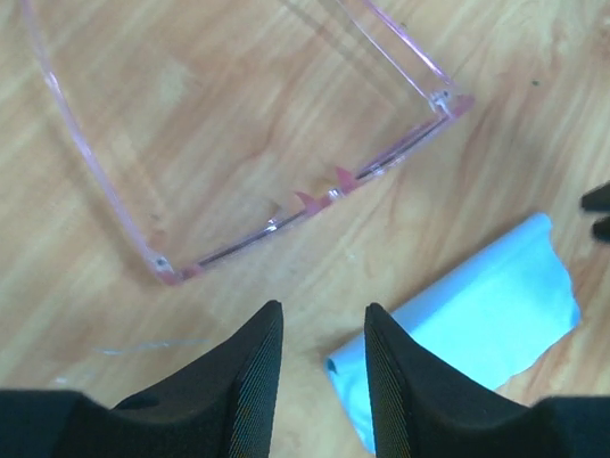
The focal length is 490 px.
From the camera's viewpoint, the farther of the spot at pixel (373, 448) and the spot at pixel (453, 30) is the spot at pixel (453, 30).
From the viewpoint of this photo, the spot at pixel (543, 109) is 267 millimeters away.
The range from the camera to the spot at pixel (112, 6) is 207 millimeters.
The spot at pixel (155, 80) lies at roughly 209 millimeters from the camera.
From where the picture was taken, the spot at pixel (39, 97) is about 195 millimeters away.
